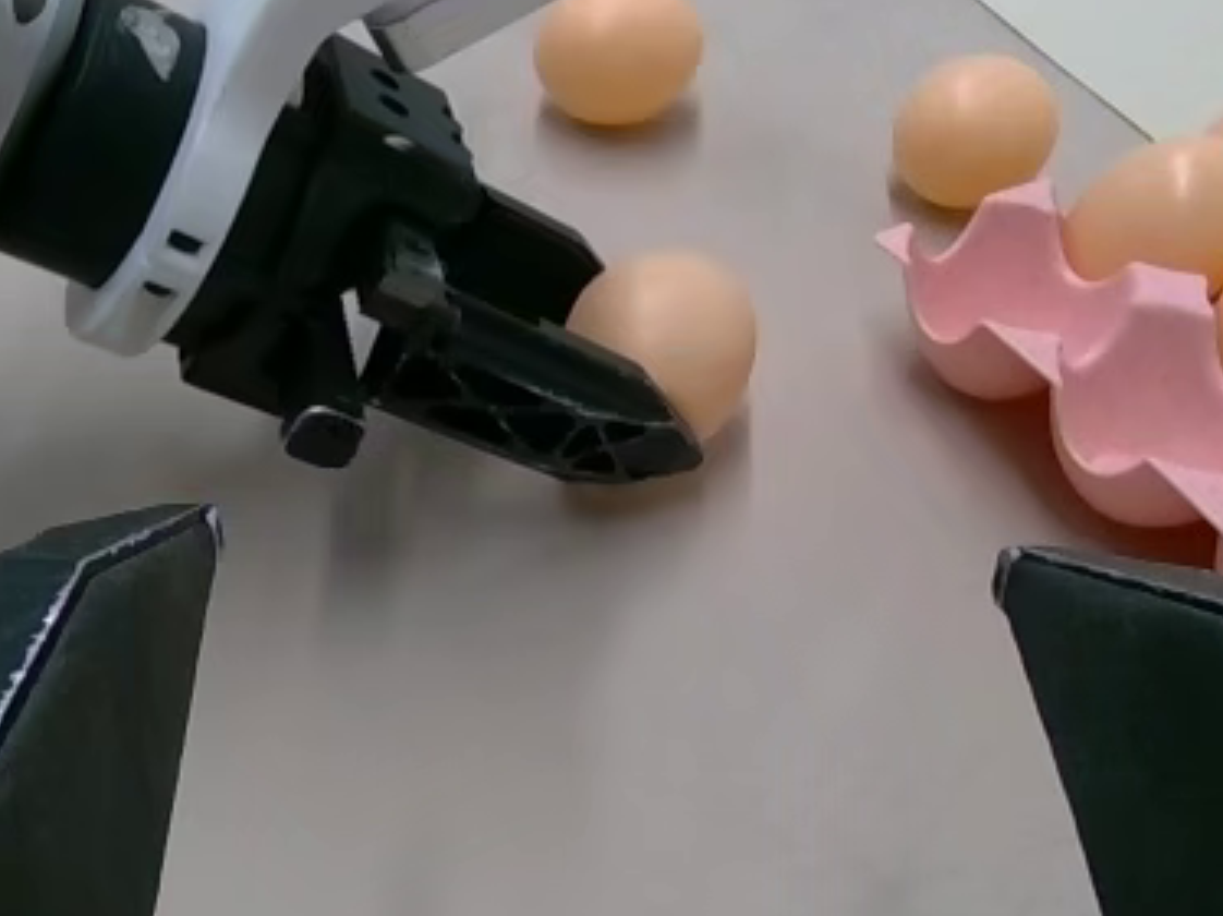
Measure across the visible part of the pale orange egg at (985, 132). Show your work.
Actual span ≈ 4.2 cm
Edge pixels: (894, 132), (1057, 132)
Span in the image = 1057 - 894 = 163 px
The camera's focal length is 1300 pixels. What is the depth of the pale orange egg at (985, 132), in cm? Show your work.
Distance = focal length × actual span / span in the image = 1300 × 4.2 / 163 = 33.5 cm
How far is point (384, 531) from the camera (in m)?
0.261
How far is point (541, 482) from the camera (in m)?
0.274
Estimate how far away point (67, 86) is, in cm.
19.9
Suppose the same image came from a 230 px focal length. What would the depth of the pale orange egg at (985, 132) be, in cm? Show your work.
Distance = focal length × actual span / span in the image = 230 × 4.2 / 163 = 5.9 cm
